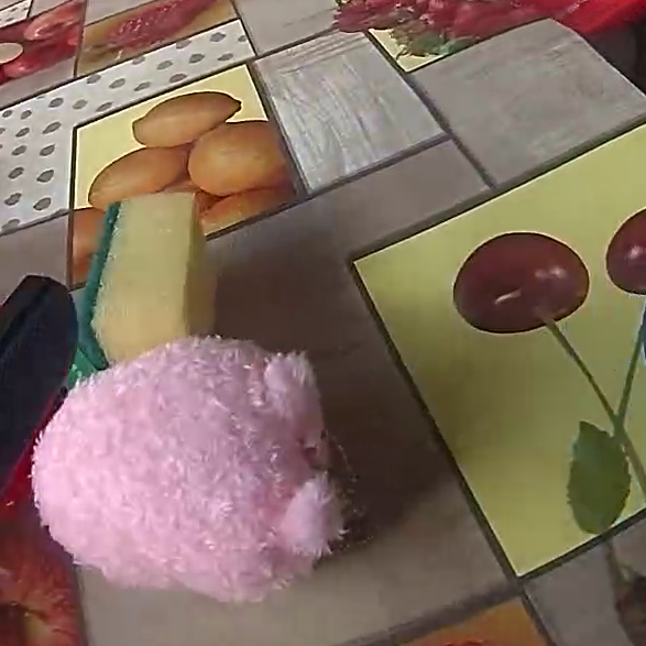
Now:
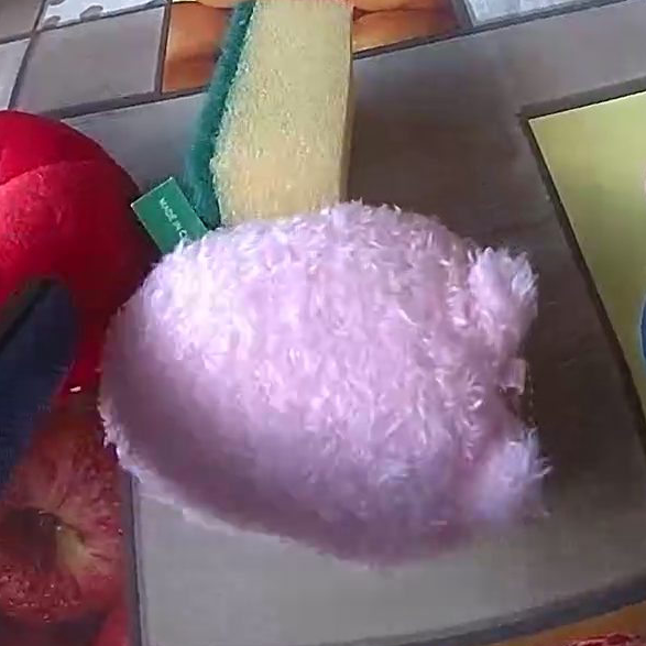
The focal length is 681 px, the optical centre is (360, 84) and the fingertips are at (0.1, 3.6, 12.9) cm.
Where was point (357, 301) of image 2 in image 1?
[186, 398]
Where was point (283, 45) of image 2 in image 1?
[142, 231]
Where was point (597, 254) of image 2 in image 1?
[413, 357]
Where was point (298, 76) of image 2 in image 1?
[154, 253]
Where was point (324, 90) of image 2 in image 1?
[169, 264]
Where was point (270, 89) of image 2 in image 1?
[133, 266]
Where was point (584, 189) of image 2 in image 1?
[402, 308]
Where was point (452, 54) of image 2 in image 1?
[292, 220]
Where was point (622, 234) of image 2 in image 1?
[434, 337]
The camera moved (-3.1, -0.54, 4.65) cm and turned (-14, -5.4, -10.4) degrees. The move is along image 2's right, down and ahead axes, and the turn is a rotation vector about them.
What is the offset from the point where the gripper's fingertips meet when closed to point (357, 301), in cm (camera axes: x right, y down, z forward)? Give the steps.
Same point in image 1: (186, 398)
Lens distortion: too large to triangulate
Depth ≈ 9.5 cm
Right of the camera = (x - centre x) · depth / focal length = (357 - 360) · 9.5 / 681 = 0.0 cm
Down from the camera = (y - centre y) · depth / focal length = (301 - 84) · 9.5 / 681 = 3.0 cm
Offset = (right, down, depth) - fingertips = (0.0, 3.0, 9.5) - (0.1, 3.6, 12.9) = (-0.1, -0.6, -3.4) cm
Between the fingers? maybe
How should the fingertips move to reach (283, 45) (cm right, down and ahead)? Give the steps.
Same point in image 1: (142, 231)
Lens distortion: too large to triangulate
Depth ≈ 14.6 cm
Right of the camera = (x - centre x) · depth / focal length = (283 - 360) · 14.6 / 681 = -1.7 cm
Down from the camera = (y - centre y) · depth / focal length = (45 - 84) · 14.6 / 681 = -0.8 cm
Offset = (right, down, depth) - fingertips = (-1.7, -0.8, 14.6) - (0.1, 3.6, 12.9) = (-1.8, -4.4, 1.7) cm
Between the fingers? no
